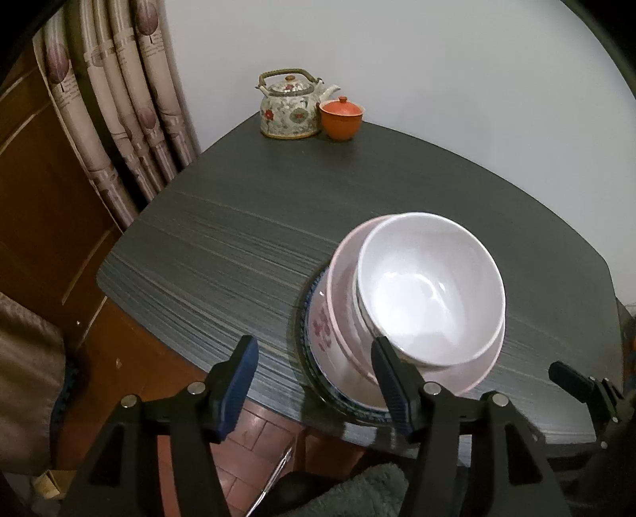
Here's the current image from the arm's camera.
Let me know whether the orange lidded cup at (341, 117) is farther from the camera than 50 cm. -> No.
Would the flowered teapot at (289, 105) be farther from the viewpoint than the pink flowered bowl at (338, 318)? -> Yes.
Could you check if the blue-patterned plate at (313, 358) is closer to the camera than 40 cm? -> Yes.
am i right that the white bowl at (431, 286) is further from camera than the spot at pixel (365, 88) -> No.
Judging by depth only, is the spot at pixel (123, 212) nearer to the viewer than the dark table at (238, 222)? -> No.
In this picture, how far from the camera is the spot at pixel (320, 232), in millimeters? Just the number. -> 309
